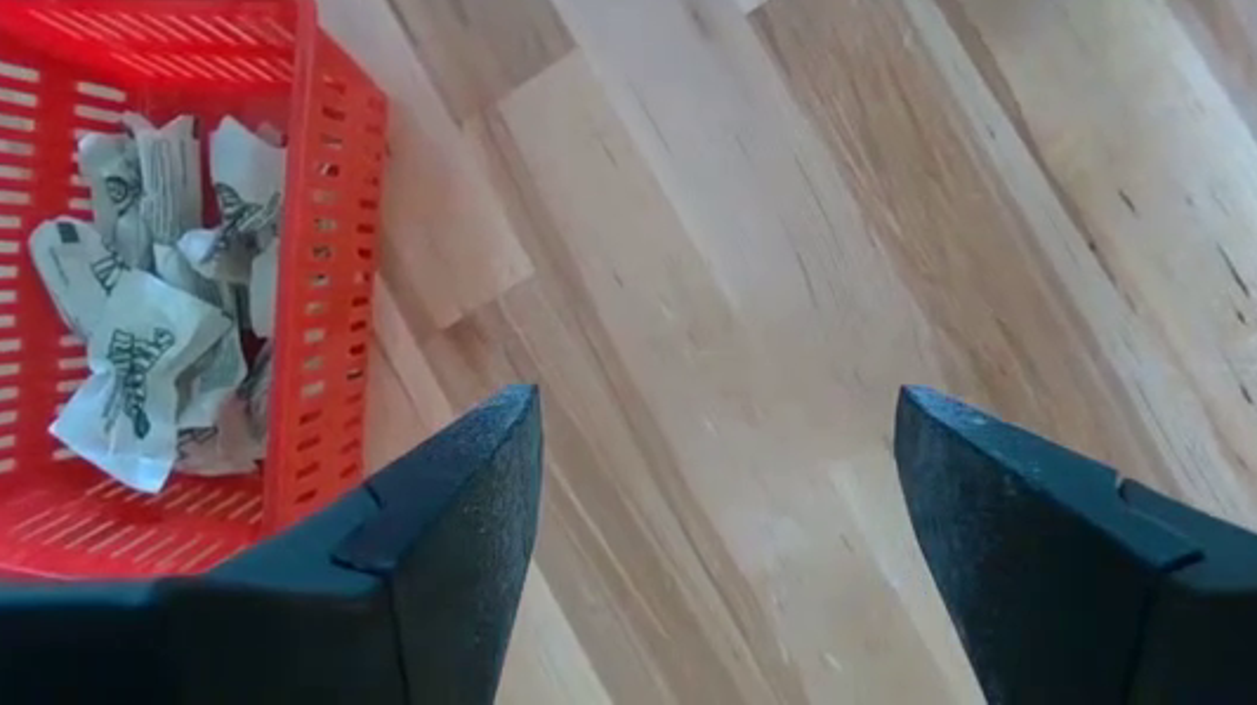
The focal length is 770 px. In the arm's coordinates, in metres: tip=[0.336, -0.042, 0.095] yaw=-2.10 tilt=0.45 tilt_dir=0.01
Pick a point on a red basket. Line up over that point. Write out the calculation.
Red basket: at (48, 53)
Going straight down, the gripper lands at: (786, 360)
Error right in the image: about -0.206 m
Error up in the image: about 0.088 m
Image right, in the arm's axes = (cos(yaw), sin(yaw)) = (cos(-2.10), sin(-2.10)) = (-0.505, -0.863)
Image up, in the arm's axes = (-sin(yaw), cos(yaw)) = (0.863, -0.505)
Move = error right * image right + error up * image up = -0.206 * (-0.505, -0.863) + 0.088 * (0.863, -0.505) = (0.180, 0.133) m
Goal = tip + move = (0.336, -0.042) + (0.180, 0.133) = (0.516, 0.091) m
Length of the move = sqrt(0.180^2 + 0.133^2) = 0.224 m
Lined up before the move (within 0.02 m)? 0.224 >= 0.02, so no
